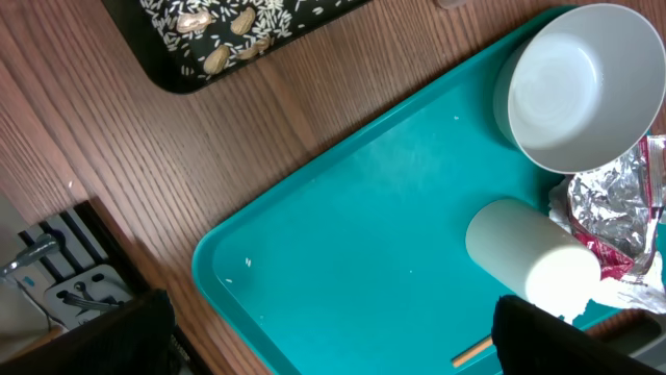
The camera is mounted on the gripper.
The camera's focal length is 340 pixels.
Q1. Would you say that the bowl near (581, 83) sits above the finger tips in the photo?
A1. yes

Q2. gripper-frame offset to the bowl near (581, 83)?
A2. right by 211 mm, up by 26 mm, forward by 226 mm

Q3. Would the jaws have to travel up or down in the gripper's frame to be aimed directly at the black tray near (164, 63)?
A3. up

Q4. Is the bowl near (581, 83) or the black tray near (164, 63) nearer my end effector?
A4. the black tray

